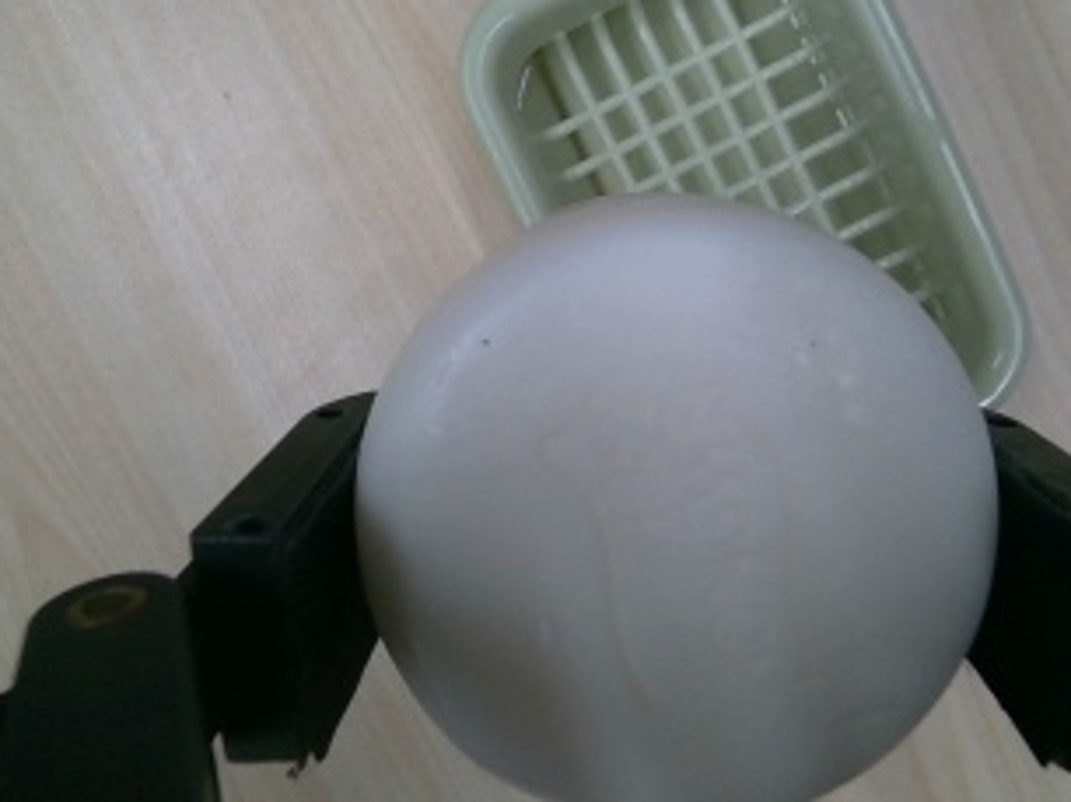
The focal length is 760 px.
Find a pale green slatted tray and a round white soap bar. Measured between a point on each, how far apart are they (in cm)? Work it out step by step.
Pale green slatted tray: pixel (673, 75), depth ≈ 16.8 cm
Round white soap bar: pixel (677, 478), depth ≈ 6.7 cm
Offset in the image plane ≈ 7.7 cm
Depth offset = 16.8 − 6.7 = 10.1 cm
Distance = √(offset in the image plane² + depth offset²) = √(7.7² + 10.1²) = 12.7 cm
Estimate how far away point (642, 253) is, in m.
0.068
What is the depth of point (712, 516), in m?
0.067
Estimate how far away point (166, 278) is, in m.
0.192
